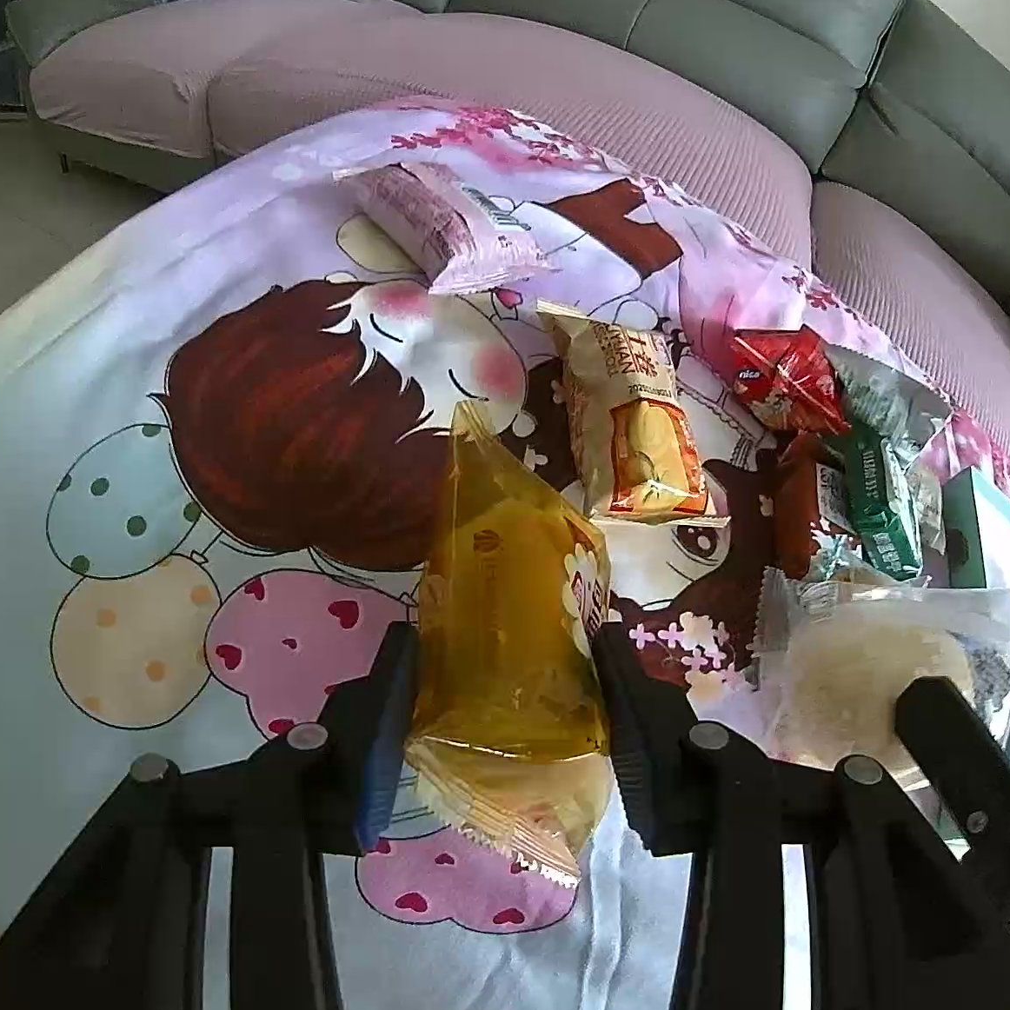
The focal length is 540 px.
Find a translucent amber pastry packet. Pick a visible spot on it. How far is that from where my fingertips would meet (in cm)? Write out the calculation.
Where the fingertips would meet: pixel (500, 640), depth ≈ 13.1 cm
Translucent amber pastry packet: pixel (513, 600), depth ≈ 10.6 cm
Ahead = object depth - fingertip depth = 10.6 - 13.1 = -2.5 cm
Right of the fingertips ≈ 0.3 cm
Down from the fingertips ≈ -1.5 cm
Straight-line distance = sqrt(ahead^2 + right^2 + down^2) = sqrt((-2.5)^2 + 0.3^2 + (-1.5)^2) = 2.9 cm
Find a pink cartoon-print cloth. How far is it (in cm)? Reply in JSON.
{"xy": [67, 443], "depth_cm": 15.2}
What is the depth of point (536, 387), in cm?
22.3
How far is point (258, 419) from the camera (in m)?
0.18
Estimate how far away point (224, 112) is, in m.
0.49
